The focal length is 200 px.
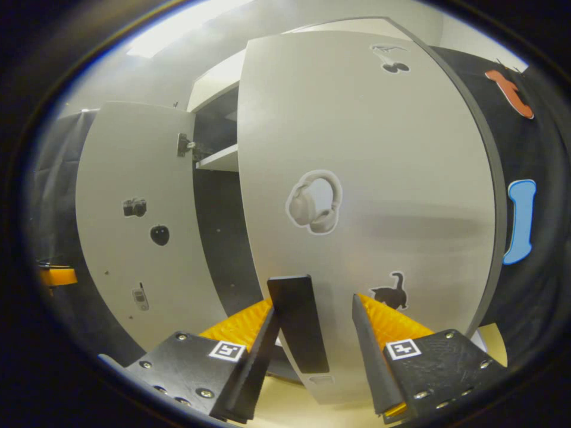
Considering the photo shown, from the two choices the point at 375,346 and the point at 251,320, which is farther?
the point at 251,320

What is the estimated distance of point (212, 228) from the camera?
0.487m

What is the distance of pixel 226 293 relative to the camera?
1.600ft

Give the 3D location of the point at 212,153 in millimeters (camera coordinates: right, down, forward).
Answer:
(-209, -188, 485)

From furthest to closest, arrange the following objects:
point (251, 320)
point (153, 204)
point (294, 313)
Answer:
1. point (153, 204)
2. point (294, 313)
3. point (251, 320)

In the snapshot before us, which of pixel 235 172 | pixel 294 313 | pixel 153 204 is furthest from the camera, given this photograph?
pixel 235 172

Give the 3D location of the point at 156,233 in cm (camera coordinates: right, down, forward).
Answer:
(-27.1, 4.2, 33.1)

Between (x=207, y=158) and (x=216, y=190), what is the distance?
0.110 m

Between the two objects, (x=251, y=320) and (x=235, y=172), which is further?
(x=235, y=172)

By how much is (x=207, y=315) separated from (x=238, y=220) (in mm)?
328

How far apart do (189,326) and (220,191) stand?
41.5 cm

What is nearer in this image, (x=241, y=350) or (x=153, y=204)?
(x=241, y=350)

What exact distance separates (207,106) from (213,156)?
0.157 metres

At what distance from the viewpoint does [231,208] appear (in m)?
0.559

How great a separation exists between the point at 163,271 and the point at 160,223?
0.113 metres

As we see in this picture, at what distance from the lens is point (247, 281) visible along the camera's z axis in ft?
1.892

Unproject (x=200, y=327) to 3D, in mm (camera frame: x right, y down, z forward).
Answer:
(-228, 313, 365)

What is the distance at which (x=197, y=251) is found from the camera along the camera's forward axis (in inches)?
16.58

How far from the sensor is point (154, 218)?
13.01 inches

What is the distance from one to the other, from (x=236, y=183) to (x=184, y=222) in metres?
0.237

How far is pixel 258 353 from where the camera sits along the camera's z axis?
0.072m

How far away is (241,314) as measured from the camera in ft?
0.378

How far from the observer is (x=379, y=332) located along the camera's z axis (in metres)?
0.079
